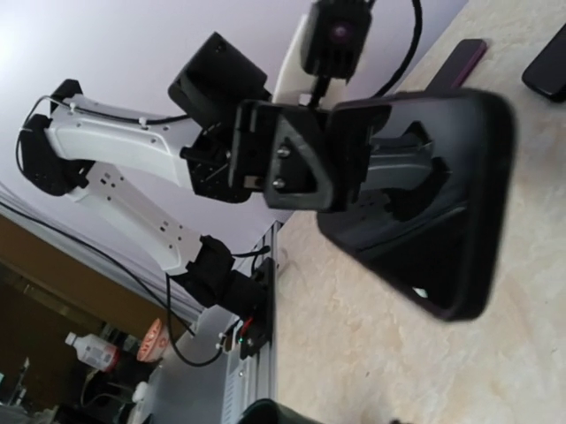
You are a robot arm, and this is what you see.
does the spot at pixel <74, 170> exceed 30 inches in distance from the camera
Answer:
no
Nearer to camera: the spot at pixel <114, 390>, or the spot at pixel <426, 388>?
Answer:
spot at pixel <426, 388>
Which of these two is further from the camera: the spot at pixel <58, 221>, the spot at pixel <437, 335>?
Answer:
spot at pixel <58, 221>
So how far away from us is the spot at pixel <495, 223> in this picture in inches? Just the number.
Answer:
4.8
